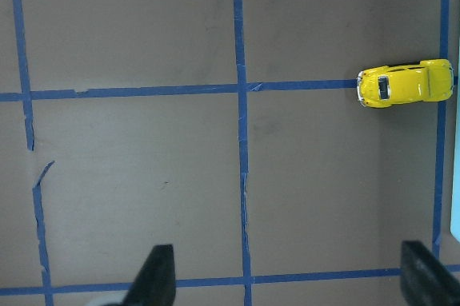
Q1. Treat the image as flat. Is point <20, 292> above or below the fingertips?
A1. below

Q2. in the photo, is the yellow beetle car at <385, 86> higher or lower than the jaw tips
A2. higher

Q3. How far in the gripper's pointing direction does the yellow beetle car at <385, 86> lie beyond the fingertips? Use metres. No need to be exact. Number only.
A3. 0.25

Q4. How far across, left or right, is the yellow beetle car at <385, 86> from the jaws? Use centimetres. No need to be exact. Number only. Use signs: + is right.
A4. 13

